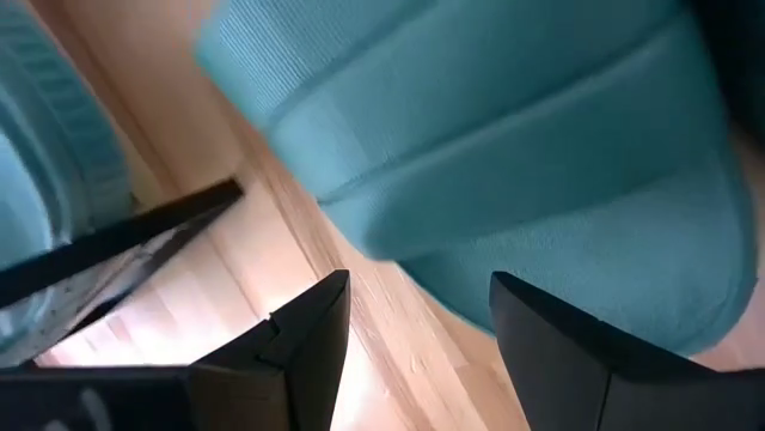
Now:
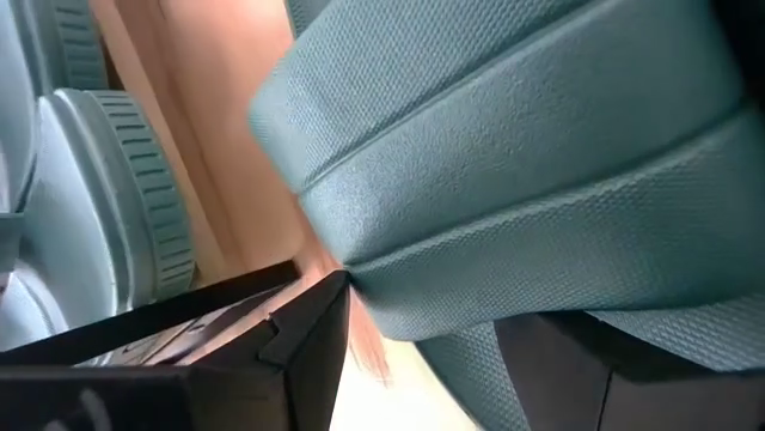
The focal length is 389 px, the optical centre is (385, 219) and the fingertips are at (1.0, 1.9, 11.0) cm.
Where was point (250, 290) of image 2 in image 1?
[193, 210]
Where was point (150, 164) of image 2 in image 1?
[55, 79]
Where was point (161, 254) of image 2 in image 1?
[93, 178]
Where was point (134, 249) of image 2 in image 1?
[62, 177]
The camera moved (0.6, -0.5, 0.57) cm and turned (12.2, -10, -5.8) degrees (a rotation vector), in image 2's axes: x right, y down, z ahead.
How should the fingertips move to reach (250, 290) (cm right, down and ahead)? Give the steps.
Same point in image 1: (193, 210)
Lens distortion: small
Without the rotation = (193, 210) rotated by (-12.2, 10, 5.8) degrees = (267, 276)
Parallax in x = 267 - 250 = 17 px
Pixels from centre = 267 - 385 = -118 px
Depth = (focal length * move right - pixels from centre * move ahead) / parallax = (389 * 0.6 - (-118) * 0.57) / 17 = (233.4 - (-67.26)) / 17 = 300.66 / 17 = 17.7 cm
Right of the camera = (x - centre x) * depth / focal length = (250 - 385) * 17.7 / 389 = -6.1 cm
Down from the camera = (y - centre y) * depth / focal length = (290 - 219) * 17.7 / 389 = 3.2 cm
From the fingertips = (right, down, depth) - fingertips = (-6.1, 3.2, 17.7) - (1.0, 1.9, 11.0) = (-7.1, 1.3, 6.7) cm
Between the fingers? no
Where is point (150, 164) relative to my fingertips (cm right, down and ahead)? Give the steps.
Same point in image 1: (55, 79)
Lens distortion: small
Without the rotation = (55, 79) rotated by (-12.2, 10, 5.8) degrees = (180, 154)
Parallax in x = 180 - 150 = 30 px
Pixels from centre = 180 - 385 = -205 px
Depth = (focal length * move right - pixels from centre * move ahead) / parallax = (389 * 0.6 - (-205) * 0.57) / 30 = (233.4 - (-116.85)) / 30 = 350.25 / 30 = 11.7 cm
Right of the camera = (x - centre x) * depth / focal length = (150 - 385) * 11.7 / 389 = -7.1 cm
Down from the camera = (y - centre y) * depth / focal length = (164 - 219) * 11.7 / 389 = -1.7 cm
From the fingertips = (right, down, depth) - fingertips = (-7.1, -1.7, 11.7) - (1.0, 1.9, 11.0) = (-8.1, -3.6, 0.7) cm
Between the fingers? no
